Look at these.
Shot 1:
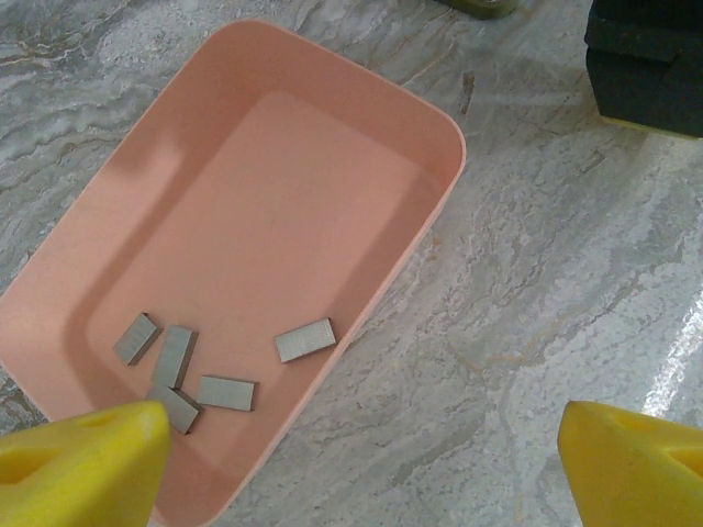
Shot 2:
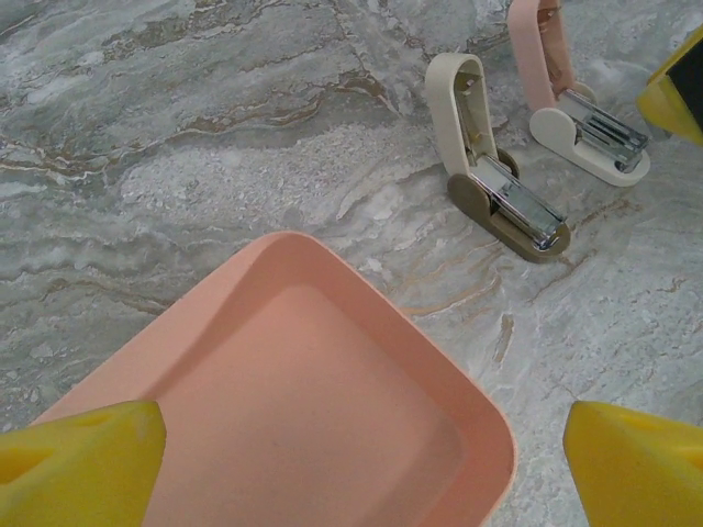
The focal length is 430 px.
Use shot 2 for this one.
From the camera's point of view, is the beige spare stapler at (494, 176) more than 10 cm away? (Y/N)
Y.
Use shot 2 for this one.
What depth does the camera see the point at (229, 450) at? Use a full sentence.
The camera sees the point at (229, 450) at a depth of 18.5 cm.
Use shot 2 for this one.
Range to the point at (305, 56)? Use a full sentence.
The depth of the point at (305, 56) is 28.2 cm.
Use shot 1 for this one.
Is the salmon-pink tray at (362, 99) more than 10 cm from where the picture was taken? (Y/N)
Y.
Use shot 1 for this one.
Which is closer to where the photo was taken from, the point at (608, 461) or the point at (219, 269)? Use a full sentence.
Looking at the point at (608, 461) and the point at (219, 269), what sits nearer the lens is the point at (608, 461).
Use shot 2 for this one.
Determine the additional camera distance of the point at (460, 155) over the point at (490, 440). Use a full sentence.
The additional distance from the camera to the point at (460, 155), beyond the point at (490, 440), is 4.3 cm.
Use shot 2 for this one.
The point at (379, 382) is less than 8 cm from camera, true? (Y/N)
N.
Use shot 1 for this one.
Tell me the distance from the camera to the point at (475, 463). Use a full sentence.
The camera sees the point at (475, 463) at a depth of 17.2 cm.
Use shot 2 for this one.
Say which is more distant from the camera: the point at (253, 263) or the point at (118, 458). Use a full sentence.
Comparing how far the point at (253, 263) and the point at (118, 458) are from the camera, the farther is the point at (253, 263).
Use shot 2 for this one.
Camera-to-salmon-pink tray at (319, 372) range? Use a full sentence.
The distance from the camera to the salmon-pink tray at (319, 372) is 19.7 cm.
